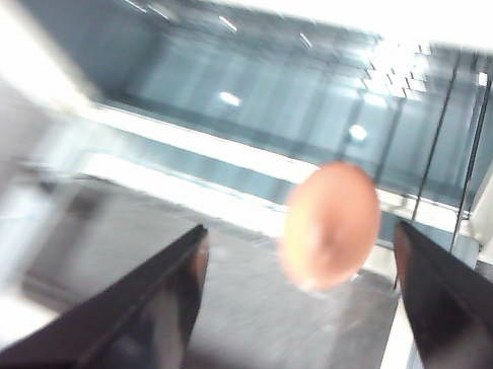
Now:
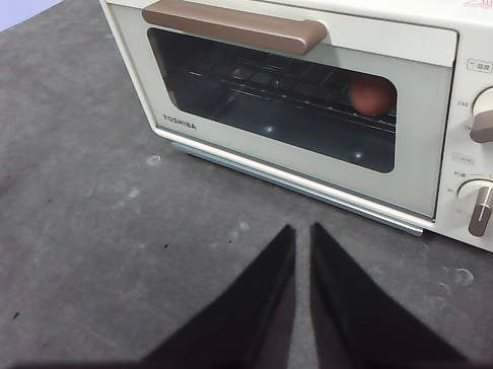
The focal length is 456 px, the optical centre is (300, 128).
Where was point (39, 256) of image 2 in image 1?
out of view
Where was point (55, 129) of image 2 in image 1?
out of view
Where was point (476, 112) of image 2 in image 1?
out of view
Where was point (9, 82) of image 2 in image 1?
out of view
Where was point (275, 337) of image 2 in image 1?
on the gripper
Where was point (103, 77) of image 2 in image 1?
out of view
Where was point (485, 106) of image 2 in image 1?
out of view
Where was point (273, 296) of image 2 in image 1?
on the gripper
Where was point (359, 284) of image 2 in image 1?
on the gripper
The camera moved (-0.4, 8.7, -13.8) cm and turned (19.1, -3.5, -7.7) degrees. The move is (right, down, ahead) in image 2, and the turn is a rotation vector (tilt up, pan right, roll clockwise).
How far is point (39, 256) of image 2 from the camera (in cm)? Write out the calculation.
In image 1: out of view, so can't triangulate
Depth by eye ≈ 40.2 cm
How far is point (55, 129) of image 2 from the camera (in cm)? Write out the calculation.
In image 1: out of view, so can't triangulate
Depth by eye ≈ 54.7 cm
